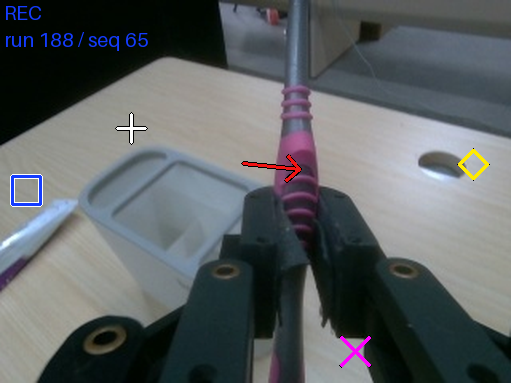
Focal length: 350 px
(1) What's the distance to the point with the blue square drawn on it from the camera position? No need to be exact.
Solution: 43 cm
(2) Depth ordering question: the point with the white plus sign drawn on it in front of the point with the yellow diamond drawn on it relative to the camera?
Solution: Nope
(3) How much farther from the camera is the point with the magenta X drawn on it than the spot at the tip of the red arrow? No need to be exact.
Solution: 16 cm
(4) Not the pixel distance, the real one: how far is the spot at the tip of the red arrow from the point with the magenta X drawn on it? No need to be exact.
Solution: 22 cm
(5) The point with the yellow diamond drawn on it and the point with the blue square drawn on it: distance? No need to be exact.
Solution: 53 cm
